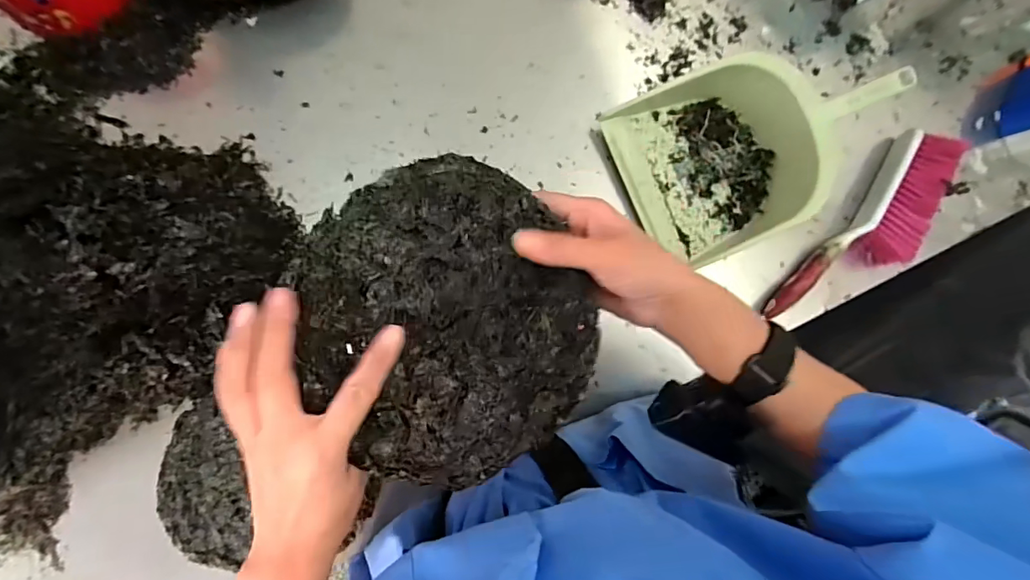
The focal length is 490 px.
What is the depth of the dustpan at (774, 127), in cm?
59.7
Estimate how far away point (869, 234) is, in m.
0.610
